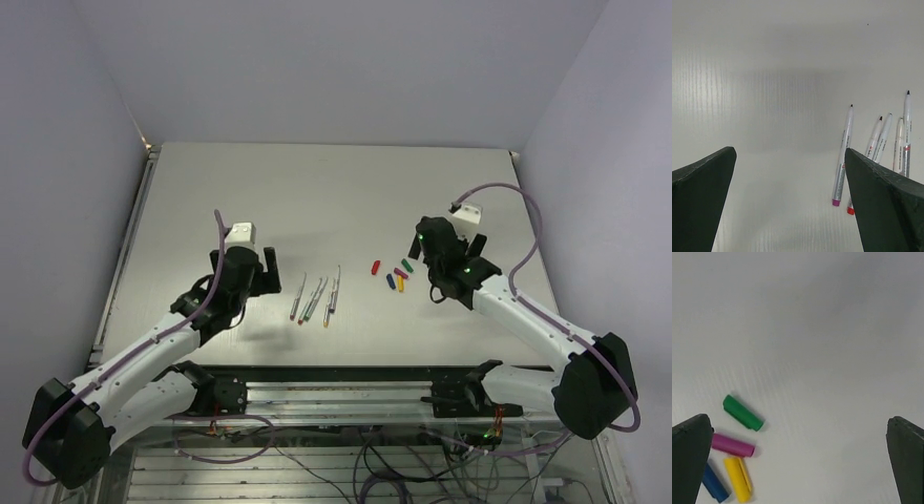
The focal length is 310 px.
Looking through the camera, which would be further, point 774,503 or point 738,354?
point 738,354

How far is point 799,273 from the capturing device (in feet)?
1.002

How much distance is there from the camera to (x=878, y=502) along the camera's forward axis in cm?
26.6

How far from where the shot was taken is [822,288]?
0.989 ft

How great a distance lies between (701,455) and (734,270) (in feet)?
0.740

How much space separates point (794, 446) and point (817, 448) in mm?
21

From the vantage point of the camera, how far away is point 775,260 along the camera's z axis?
0.309 meters

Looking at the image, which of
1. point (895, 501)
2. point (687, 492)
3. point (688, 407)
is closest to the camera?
point (687, 492)

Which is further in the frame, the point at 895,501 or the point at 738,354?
the point at 738,354

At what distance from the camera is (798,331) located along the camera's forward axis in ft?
0.971

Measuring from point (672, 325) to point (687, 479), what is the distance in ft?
0.728

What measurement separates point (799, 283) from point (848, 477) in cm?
18.9

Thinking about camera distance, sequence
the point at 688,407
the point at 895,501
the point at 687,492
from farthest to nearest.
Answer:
the point at 688,407
the point at 895,501
the point at 687,492

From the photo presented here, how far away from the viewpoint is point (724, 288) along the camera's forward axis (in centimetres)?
30.8

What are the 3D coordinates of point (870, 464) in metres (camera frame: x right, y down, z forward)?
(0.065, 0.078, 0.271)

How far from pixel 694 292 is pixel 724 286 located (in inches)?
1.18

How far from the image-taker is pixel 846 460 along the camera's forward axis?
0.896ft

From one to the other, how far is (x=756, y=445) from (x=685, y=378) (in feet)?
0.308

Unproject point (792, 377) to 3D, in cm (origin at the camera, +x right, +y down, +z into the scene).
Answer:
(-0.5, -0.1, 28.9)

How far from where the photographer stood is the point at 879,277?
30.0 cm

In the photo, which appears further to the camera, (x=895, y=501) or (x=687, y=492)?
(x=895, y=501)

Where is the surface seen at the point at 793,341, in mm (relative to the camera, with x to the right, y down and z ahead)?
(-4, -35, 295)

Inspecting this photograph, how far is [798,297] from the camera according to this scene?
30.2 centimetres
